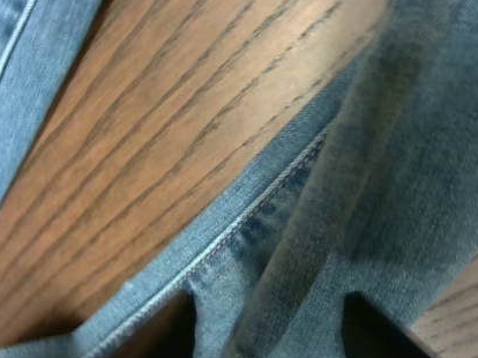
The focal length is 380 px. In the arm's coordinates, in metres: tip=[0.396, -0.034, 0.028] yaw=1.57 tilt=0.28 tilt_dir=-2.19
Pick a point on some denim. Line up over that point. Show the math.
Denim: pixel (361, 209)
Where the gripper would land: (289, 256)
Error right in the image ≈ 0.022 m
Error up in the image ≈ 0.018 m
Image right, in the arm's axes = (cos(yaw), sin(yaw)) = (cos(1.57), sin(1.57)) = (0.001, 1.000)
Image up, in the arm's axes = (-sin(yaw), cos(yaw)) = (-1.000, 0.001)
Move = error right × image right + error up × image up = 0.022 × (0.001, 1.000) + 0.018 × (-1.000, 0.001) = (-0.018, 0.022) m
Target = tip + move = (0.396, -0.034) + (-0.018, 0.022) = (0.378, -0.012) m
Length of the move = √((-0.018)² + 0.022²) = 0.028 m
Lined up to begin with (within 0.02 m)? 0.028 ≥ 0.02, so no
